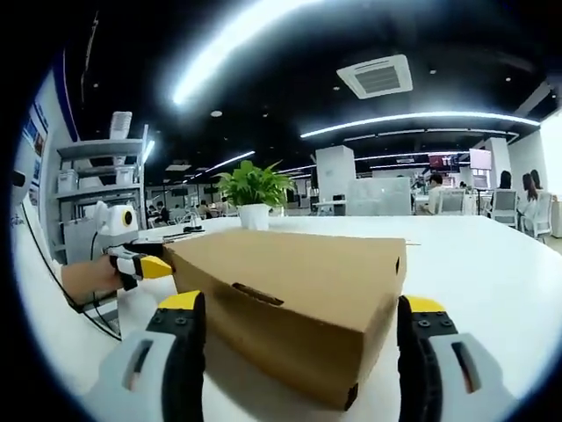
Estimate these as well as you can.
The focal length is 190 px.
Give me the range from the camera to the point at x=263, y=272. Answer in a sentence.
As far as I can tell, the point at x=263, y=272 is 12.4 centimeters from the camera.

If you stretched a string from the point at x=286, y=221 straight to the point at x=275, y=145, how long would it be? Answer in a sentence.
The estimated distance from the point at x=275, y=145 to the point at x=286, y=221 is 411.4 centimeters.

What's the depth of the point at x=275, y=145 in this frame? Answer in a sentence.
The z-distance from the camera to the point at x=275, y=145 is 472.5 centimeters.

How much farther into the scene does the point at x=266, y=111 lie than the point at x=286, y=221? Answer in a sentence.
The depth of the point at x=266, y=111 exceeds that of the point at x=286, y=221 by 189.9 centimeters.

How far off is the point at x=147, y=237 from whoever took this picture? Answer in a sentence.
From the lens, the point at x=147, y=237 is about 77.4 centimeters away.

